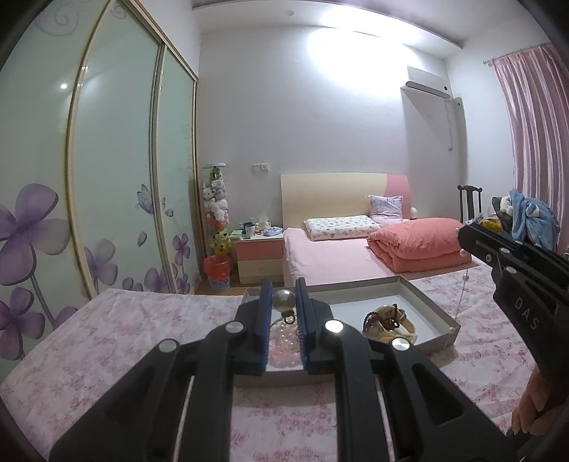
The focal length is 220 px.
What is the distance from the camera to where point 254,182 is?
7.303ft

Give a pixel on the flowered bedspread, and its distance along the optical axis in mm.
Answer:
[117, 341], 260 mm

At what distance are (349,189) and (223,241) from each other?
4.568 feet

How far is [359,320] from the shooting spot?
0.34 m

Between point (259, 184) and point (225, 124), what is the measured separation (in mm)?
771

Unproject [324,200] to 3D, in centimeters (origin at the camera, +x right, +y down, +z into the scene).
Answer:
(41.2, -32.1, 221.3)

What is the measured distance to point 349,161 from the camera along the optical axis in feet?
7.28

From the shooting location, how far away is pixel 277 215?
2.30 meters

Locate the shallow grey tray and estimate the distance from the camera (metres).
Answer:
[432,307], 0.298 metres

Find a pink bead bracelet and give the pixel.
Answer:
(283,346)

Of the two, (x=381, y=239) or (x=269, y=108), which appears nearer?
(x=381, y=239)

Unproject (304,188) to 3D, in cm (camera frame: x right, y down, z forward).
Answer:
(20.9, -44.4, 219.4)

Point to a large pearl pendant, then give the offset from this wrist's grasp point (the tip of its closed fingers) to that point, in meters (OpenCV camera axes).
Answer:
(283, 299), offset (0.000, 0.002, -0.015)

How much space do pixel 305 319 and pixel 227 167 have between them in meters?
2.29

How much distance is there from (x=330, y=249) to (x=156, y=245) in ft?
4.20

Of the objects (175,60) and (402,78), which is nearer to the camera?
(175,60)

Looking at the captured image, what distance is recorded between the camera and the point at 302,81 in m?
2.01

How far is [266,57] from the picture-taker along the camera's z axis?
192.4 cm

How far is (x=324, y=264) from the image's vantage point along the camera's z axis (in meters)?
1.38

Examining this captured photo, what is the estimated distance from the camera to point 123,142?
3.070ft

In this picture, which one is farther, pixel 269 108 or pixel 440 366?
pixel 269 108
